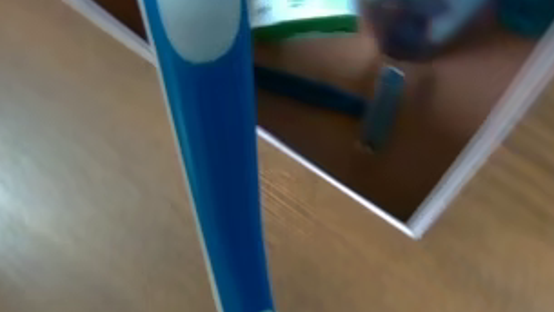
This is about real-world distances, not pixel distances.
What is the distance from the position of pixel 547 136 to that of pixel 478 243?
0.063 meters

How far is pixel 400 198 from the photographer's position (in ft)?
1.026

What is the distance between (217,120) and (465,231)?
0.265 m

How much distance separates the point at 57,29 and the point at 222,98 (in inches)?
14.11

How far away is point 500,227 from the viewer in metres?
0.302

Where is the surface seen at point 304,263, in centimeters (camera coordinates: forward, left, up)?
(32.4, -1.5, -6.0)

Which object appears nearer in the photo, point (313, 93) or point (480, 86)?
point (480, 86)

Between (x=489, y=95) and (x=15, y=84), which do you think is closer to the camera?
(x=489, y=95)

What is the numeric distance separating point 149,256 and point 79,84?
0.121 meters

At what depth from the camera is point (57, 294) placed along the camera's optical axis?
36.1cm

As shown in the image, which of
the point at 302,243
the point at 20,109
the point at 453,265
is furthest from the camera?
the point at 20,109

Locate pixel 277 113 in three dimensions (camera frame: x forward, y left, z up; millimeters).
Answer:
(338, 0, 23)

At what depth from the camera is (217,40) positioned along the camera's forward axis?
0.062 m

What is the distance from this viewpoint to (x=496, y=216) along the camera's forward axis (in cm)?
30.3

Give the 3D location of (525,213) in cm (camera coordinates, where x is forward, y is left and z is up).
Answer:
(30.0, -12.5, -2.9)

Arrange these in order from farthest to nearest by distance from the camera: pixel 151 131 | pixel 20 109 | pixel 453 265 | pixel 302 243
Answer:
pixel 20 109, pixel 151 131, pixel 302 243, pixel 453 265

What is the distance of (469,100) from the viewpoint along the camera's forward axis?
0.312 m

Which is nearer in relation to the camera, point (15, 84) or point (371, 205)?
point (371, 205)

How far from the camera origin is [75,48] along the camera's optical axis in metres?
0.382

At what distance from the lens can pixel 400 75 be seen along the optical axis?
1.059 feet

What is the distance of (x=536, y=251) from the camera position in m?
0.296

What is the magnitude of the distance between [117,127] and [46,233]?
82 mm

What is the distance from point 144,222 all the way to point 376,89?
156 millimetres
